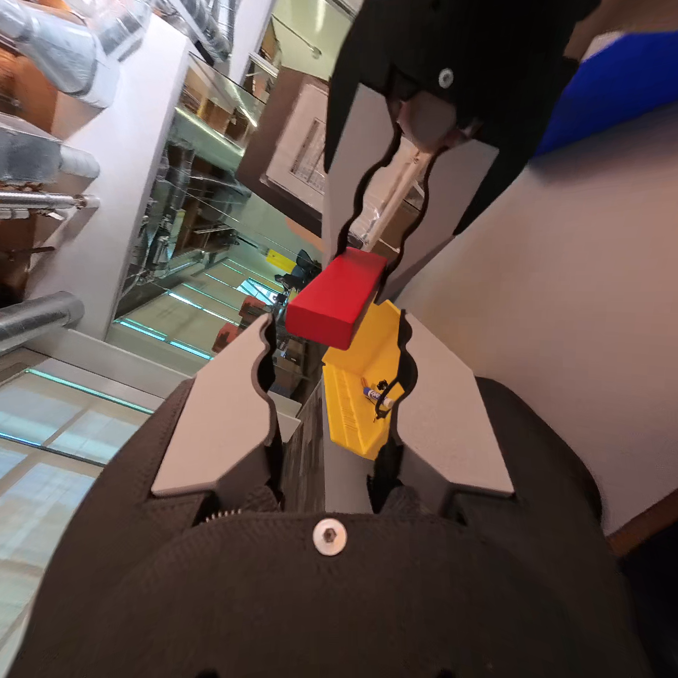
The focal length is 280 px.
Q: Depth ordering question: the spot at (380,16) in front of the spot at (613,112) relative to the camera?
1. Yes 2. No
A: 1
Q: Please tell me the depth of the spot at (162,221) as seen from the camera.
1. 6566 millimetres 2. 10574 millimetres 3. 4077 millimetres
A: 3
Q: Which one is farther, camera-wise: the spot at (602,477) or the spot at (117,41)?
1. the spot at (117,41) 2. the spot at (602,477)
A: 1
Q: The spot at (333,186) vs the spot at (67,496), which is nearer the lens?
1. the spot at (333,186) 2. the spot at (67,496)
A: 1
